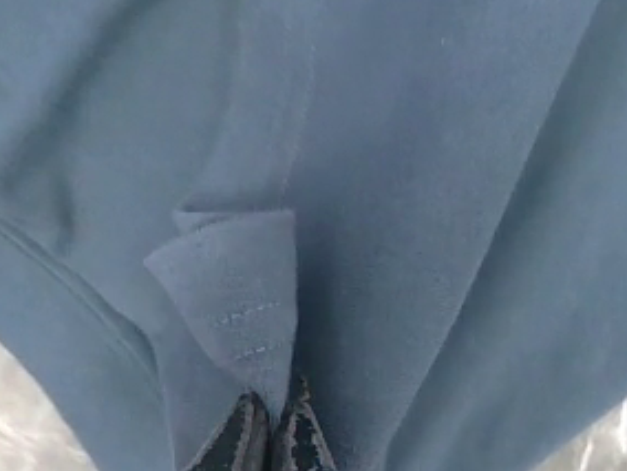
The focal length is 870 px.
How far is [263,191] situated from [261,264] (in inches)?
1.02

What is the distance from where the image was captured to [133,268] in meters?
0.207

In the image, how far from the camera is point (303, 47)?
7.58 inches

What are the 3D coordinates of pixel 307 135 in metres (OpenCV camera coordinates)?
(-0.001, -0.022, 0.194)

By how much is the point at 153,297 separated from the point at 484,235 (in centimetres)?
7.9

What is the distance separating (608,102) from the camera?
20.4 centimetres

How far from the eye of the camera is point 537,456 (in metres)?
0.221

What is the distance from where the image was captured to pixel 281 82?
0.641 feet

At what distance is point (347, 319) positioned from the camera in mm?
189

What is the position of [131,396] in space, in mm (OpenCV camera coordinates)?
(-46, 41, 216)

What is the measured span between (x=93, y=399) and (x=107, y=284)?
0.031 meters

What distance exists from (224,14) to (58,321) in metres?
0.084

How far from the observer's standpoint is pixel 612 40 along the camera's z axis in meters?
0.200

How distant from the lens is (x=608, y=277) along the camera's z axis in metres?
0.214

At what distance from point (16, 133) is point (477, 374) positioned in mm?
123

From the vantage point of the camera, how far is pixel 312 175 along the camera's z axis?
19.4cm

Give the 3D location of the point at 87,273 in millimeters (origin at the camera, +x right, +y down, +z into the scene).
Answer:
(-54, 9, 207)

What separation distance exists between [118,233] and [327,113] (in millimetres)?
58
